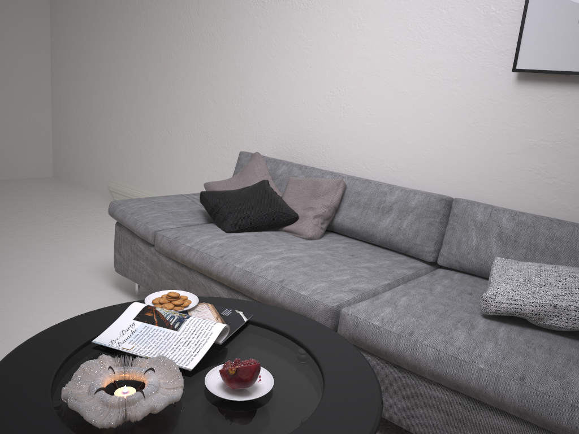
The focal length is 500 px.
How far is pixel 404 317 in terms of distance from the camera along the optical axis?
1710mm

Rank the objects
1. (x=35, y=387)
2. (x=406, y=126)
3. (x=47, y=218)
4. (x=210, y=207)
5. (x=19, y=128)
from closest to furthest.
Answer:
(x=35, y=387) → (x=210, y=207) → (x=406, y=126) → (x=47, y=218) → (x=19, y=128)

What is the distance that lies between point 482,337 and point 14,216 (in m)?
3.75

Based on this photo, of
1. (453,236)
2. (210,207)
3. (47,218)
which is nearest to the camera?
(453,236)

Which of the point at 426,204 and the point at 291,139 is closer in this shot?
the point at 426,204

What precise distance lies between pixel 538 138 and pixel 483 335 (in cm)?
118

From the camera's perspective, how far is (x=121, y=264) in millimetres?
2656

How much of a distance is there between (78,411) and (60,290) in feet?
6.31

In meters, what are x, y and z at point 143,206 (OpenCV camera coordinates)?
(-0.88, -0.06, 2.65)

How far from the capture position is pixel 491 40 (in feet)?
8.00

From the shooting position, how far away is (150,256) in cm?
247

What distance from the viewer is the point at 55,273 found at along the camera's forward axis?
2.93 metres

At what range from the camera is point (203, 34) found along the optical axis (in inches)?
147

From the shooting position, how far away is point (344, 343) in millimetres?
1478

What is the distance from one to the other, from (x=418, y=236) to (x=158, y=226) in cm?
127

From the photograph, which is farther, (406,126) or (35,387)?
(406,126)

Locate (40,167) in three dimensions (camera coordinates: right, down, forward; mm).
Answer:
(-2936, -547, 5477)

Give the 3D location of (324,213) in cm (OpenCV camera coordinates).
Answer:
(8, -2, 258)

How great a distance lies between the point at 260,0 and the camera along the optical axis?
11.0ft

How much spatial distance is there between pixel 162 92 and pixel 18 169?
2.26 metres

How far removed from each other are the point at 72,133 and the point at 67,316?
132 inches

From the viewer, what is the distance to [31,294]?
2.63 m

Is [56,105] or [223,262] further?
[56,105]
